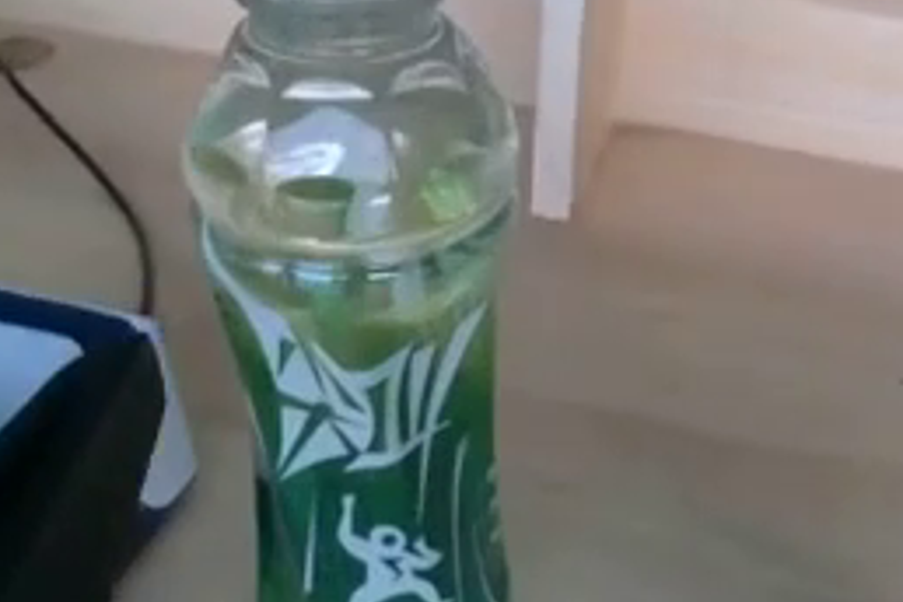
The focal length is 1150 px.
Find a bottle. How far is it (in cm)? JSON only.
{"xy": [355, 145], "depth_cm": 19.2}
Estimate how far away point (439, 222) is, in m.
0.208
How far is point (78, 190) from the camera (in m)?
0.514
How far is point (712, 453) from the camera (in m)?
0.380
